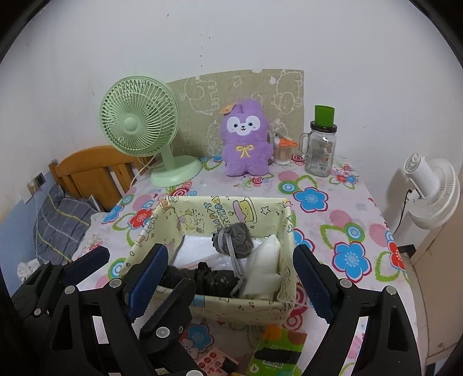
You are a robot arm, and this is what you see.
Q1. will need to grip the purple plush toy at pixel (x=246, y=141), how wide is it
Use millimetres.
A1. 124 millimetres

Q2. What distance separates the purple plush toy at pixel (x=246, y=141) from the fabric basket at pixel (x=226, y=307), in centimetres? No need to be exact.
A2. 39 centimetres

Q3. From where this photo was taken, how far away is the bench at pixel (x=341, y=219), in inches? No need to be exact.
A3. 12 inches

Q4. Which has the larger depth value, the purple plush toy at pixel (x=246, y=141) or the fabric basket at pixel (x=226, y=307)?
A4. The purple plush toy

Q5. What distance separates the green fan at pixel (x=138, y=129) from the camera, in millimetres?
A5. 348 millimetres

